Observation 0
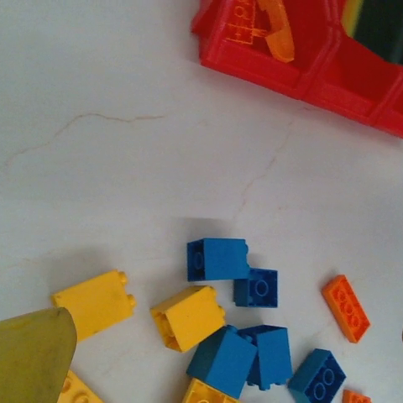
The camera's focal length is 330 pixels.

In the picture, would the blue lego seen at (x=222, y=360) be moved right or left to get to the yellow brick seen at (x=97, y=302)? Left
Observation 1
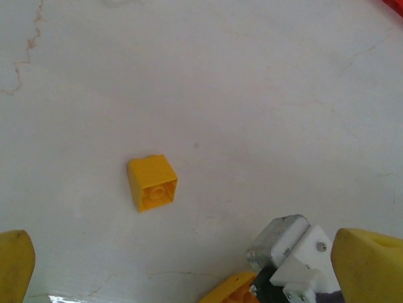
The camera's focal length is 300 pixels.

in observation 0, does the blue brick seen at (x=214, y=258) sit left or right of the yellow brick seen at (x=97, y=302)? Right
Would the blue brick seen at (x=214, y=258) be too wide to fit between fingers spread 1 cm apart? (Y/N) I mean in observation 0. Y
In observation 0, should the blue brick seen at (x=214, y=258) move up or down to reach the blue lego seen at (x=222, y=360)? Down
